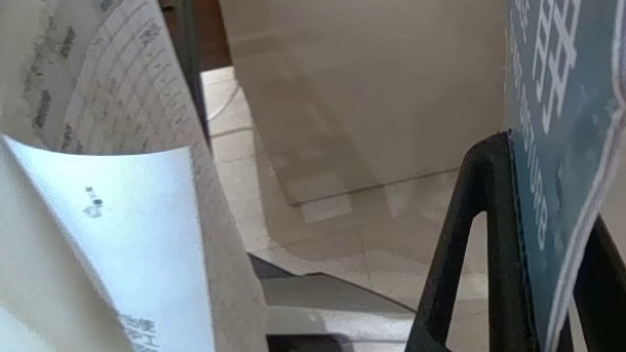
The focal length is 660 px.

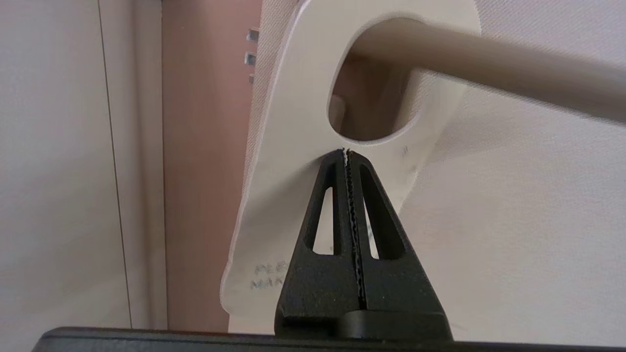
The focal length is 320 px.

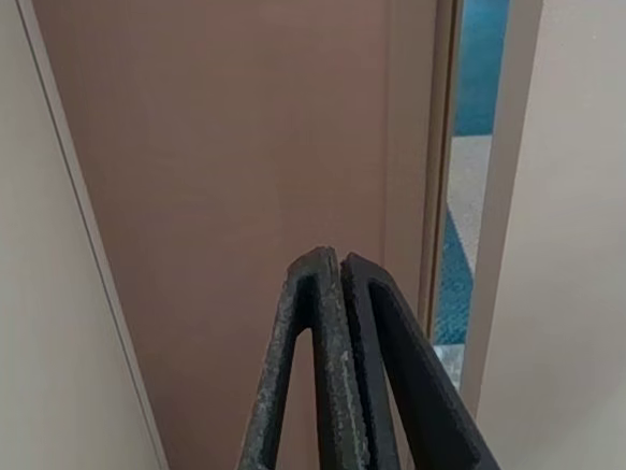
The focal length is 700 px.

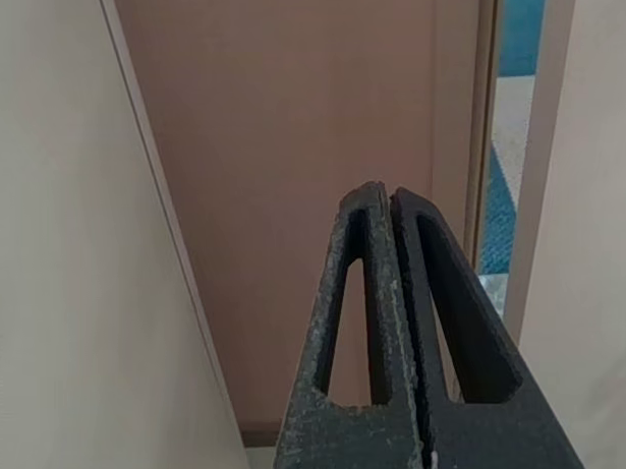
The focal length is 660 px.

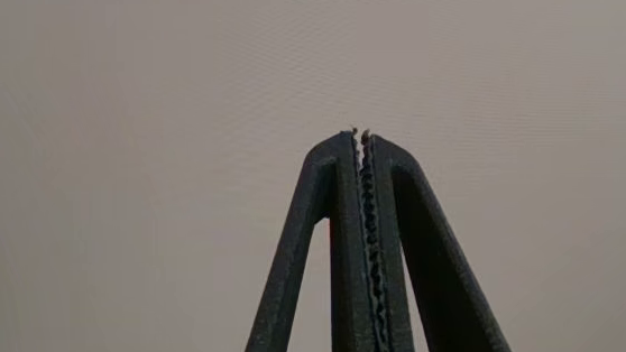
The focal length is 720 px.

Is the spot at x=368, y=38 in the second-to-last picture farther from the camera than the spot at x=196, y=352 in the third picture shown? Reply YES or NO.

NO

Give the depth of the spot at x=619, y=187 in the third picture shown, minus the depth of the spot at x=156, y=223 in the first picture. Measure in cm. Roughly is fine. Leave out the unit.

39

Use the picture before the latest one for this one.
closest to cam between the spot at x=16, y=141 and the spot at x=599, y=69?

spot at x=16, y=141

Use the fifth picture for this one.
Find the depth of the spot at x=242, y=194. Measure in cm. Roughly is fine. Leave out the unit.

58

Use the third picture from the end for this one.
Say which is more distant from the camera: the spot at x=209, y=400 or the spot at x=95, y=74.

spot at x=209, y=400

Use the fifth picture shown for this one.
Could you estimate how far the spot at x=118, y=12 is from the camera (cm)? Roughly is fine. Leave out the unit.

47

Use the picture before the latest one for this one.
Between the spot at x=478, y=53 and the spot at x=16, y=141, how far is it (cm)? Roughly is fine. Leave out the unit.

51

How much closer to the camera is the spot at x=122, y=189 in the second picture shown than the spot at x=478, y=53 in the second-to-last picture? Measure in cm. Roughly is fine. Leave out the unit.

18

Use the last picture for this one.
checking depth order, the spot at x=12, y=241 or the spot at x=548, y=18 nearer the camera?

spot at x=548, y=18

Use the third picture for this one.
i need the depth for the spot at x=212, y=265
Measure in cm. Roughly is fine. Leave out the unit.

88

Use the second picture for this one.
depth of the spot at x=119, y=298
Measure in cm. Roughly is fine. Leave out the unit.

64

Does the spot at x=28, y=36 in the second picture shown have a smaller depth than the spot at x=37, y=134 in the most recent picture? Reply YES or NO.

YES

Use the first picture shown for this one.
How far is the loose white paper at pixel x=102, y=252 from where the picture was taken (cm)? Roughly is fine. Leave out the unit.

21

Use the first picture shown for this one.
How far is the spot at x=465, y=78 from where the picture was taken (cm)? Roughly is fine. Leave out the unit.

99

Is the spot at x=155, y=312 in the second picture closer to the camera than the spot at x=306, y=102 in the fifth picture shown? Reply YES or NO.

NO

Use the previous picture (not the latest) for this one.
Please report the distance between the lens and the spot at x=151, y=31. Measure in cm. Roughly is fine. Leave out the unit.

74

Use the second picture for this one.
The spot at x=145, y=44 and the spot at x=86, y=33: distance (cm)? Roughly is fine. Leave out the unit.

9

